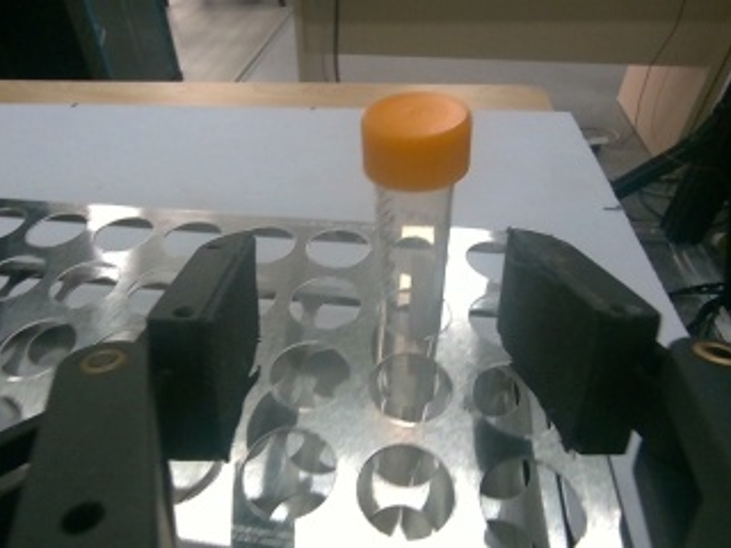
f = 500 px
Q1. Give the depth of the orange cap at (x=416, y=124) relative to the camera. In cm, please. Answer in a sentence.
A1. By my estimate, the orange cap at (x=416, y=124) is 9 centimetres from the camera.

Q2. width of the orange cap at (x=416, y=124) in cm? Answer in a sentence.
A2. A grasp on the orange cap at (x=416, y=124) requires a jaw opening of about 2 centimetres.

